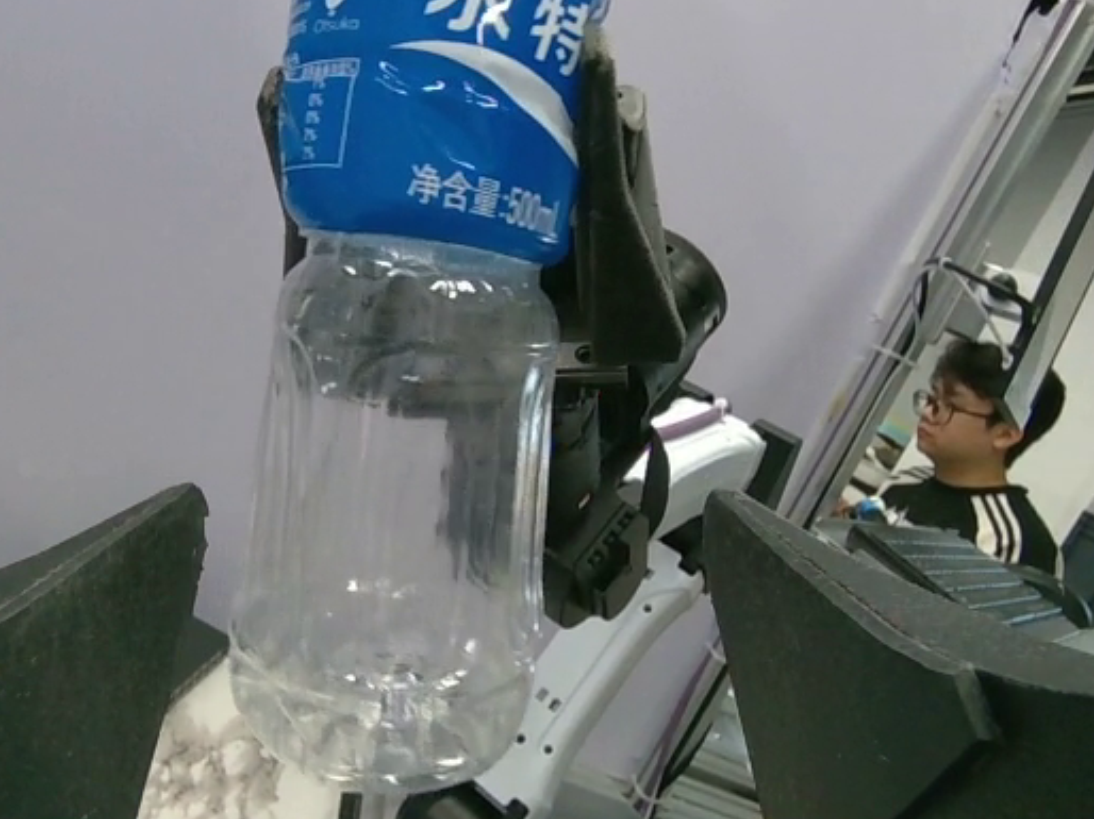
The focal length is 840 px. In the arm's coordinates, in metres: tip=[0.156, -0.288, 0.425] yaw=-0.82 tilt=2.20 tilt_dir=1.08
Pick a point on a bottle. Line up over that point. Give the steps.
Bottle: pixel (386, 613)
Going straight down, the gripper lands at: (452, 507)
Offset right in the image ≈ -0.004 m
Offset up in the image ≈ -0.016 m
Image right, in the arm's axes = (cos(yaw), sin(yaw)) = (cos(-0.82), sin(-0.82)) = (0.682, -0.731)
Image up, in the arm's axes = (-sin(yaw), cos(yaw)) = (0.731, 0.682)
Move = offset right × image right + offset up × image up = -0.004 × (0.682, -0.731) + (-0.016) × (0.731, 0.682) = (-0.014, -0.008) m
Goal = tip + move = (0.156, -0.288) + (-0.014, -0.008) = (0.142, -0.296) m
Distance to move = √((-0.014)² + (-0.008)²) = 0.016 m
Lined up already (within 0.02 m)? 0.016 < 0.02, so yes
